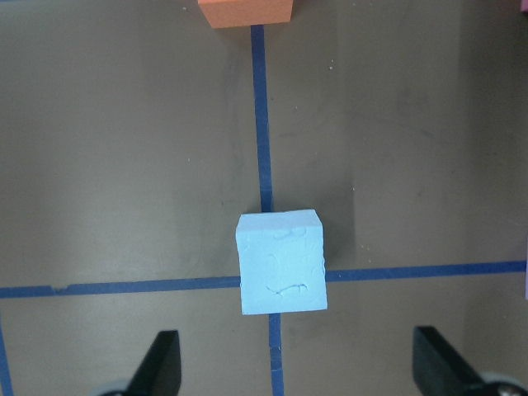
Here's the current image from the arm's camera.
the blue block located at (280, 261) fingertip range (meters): 0.10
